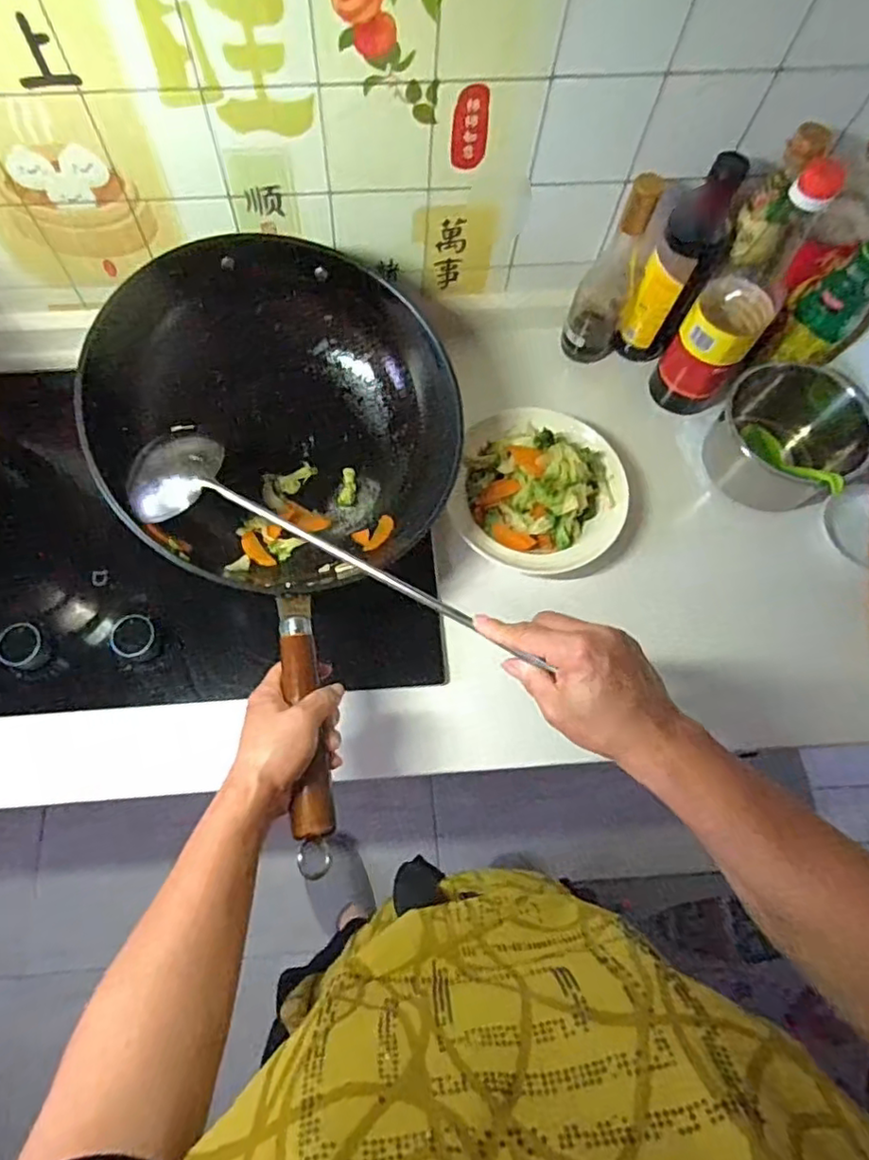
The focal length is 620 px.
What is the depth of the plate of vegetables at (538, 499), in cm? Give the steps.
Endpoints: (450, 500), (629, 500)
Actual size ≈ 18.9 cm
Size in the image = 629 - 450 = 179 px
Depth = focal length * actual size / size in the image = 620 * 18.9 / 179 = 65.5 cm
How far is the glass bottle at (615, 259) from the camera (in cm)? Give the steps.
Endpoints: (643, 173), (578, 362)
Actual size ≈ 22.0 cm
Size in the image = sqrt((643 - 578)^2 + (362 - 173)^2) = 200 px
Depth = focal length * actual size / size in the image = 620 * 22.0 / 200 = 68.2 cm
